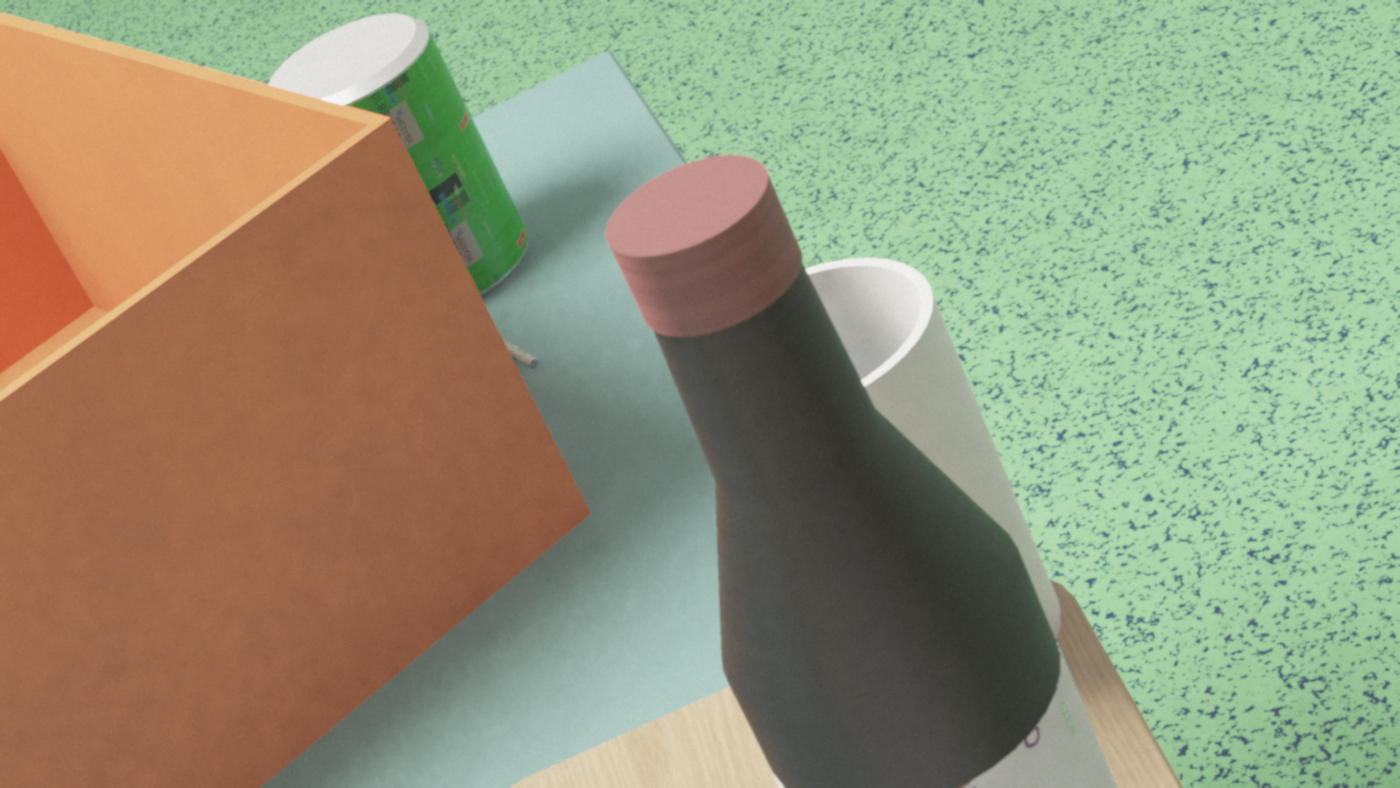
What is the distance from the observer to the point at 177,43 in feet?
11.121

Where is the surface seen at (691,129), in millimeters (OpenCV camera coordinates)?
(-8, -248, 2678)

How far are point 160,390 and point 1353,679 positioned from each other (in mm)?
1013

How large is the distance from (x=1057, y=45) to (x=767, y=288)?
209.5 cm

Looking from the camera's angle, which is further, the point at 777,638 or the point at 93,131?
the point at 93,131

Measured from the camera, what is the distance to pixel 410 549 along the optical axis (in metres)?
0.975

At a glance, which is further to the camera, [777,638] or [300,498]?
[300,498]

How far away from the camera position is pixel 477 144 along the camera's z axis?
1172 millimetres

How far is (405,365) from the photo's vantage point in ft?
3.142

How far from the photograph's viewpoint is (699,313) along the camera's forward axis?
483 millimetres

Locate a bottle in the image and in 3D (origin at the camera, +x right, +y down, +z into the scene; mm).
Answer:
(839, 525), at (25, 23, 503)

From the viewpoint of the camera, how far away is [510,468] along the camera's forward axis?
3.258ft

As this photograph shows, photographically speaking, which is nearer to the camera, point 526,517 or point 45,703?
point 45,703

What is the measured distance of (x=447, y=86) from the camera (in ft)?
3.793

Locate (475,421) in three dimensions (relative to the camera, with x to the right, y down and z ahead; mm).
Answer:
(-77, 9, 980)

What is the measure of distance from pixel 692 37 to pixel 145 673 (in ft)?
6.499

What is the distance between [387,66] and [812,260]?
1278mm

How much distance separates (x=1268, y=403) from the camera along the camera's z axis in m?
1.985
